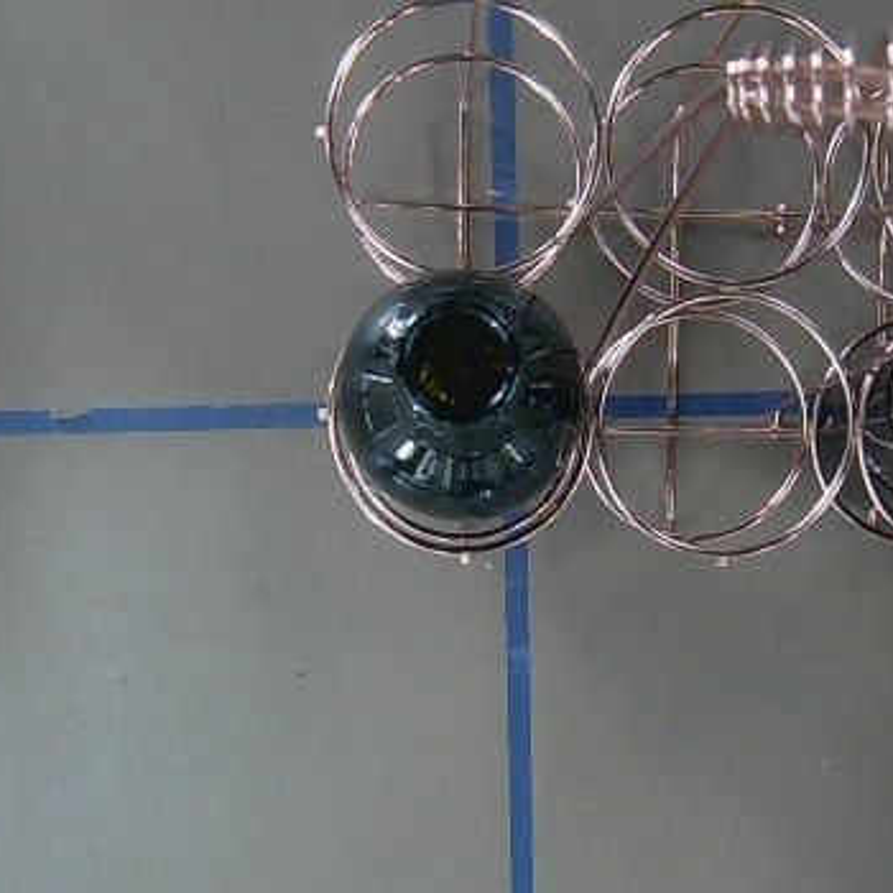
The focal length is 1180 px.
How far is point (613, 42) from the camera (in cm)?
47.8
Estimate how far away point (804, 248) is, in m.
0.49
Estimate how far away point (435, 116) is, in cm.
47.8
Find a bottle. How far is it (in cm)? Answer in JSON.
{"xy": [460, 383], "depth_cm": 24.2}
